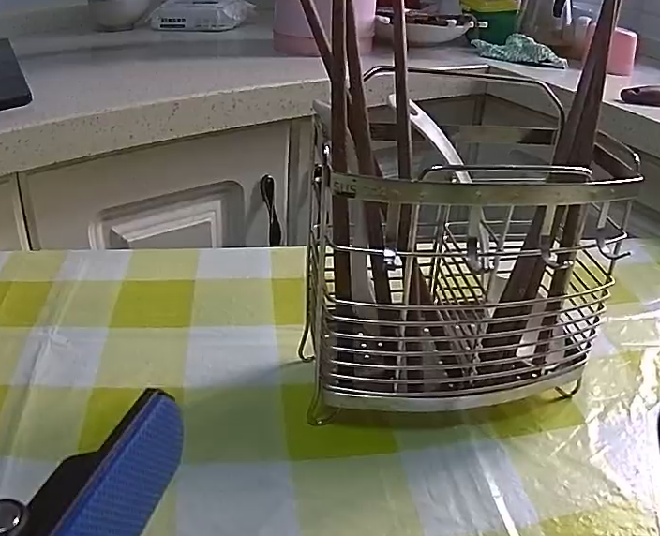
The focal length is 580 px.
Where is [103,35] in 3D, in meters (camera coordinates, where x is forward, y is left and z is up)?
(0.831, 0.377, 0.363)

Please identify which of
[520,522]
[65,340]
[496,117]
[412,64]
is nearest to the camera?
[520,522]

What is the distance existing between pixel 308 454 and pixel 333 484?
0.023 meters

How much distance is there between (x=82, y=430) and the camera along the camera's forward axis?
294 mm

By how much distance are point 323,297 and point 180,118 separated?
0.314m

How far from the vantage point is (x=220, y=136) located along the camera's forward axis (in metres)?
0.580

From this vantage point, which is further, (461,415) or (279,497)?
(461,415)

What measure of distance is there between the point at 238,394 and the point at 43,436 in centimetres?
11.8

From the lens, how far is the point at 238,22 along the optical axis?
875 mm

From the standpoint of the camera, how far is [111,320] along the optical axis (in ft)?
1.253

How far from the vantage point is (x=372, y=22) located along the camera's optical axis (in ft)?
2.326

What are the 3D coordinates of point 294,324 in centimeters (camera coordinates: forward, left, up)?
(38.8, 2.4, -3.8)

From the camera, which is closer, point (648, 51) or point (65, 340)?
point (65, 340)

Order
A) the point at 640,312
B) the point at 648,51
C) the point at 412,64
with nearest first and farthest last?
the point at 640,312, the point at 412,64, the point at 648,51

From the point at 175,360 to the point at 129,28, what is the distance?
740 mm

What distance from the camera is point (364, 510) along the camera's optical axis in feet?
0.859

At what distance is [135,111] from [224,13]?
435mm

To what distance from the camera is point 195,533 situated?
0.806 ft

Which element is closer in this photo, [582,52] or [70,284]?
[70,284]

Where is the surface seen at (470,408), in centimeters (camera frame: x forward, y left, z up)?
(29.3, -7.2, -7.5)

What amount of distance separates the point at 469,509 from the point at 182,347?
201 millimetres

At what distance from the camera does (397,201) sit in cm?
23.0

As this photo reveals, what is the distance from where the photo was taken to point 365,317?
0.282 metres
